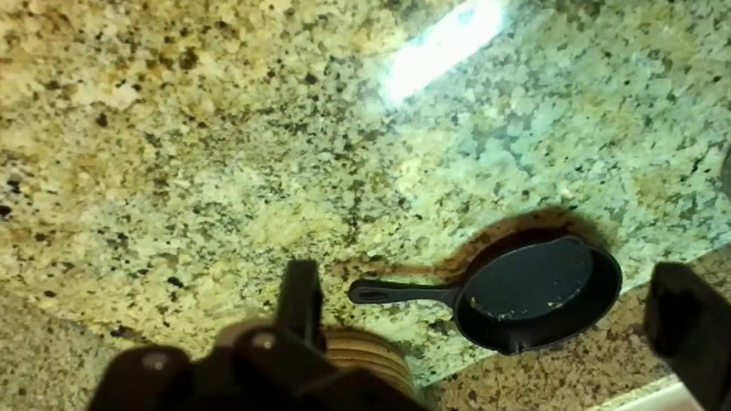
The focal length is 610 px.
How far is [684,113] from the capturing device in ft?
1.568

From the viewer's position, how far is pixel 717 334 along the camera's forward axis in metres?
0.127

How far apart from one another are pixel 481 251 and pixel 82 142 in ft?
1.116

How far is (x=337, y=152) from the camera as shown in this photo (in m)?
0.467

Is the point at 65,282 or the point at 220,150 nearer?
the point at 220,150

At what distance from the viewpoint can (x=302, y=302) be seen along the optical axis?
133mm

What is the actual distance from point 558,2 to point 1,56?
359 millimetres

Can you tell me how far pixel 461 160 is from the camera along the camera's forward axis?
48.5 centimetres

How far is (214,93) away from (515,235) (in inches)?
11.16

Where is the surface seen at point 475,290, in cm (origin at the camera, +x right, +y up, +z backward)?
(10.6, -8.2, -58.1)

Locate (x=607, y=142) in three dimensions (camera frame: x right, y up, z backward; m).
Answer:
(0.193, 0.050, -0.487)

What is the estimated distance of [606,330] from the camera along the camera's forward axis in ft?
1.977

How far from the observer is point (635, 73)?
448 mm

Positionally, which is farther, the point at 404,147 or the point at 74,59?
the point at 404,147

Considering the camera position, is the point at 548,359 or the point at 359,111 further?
the point at 548,359

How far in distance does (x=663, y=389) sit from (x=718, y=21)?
0.324m

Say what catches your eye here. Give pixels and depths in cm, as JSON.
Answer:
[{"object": "small black skillet", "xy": [530, 289], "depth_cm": 59.0}, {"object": "counter", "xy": [171, 140], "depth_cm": 44.4}]

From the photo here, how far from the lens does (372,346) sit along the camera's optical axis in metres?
0.599
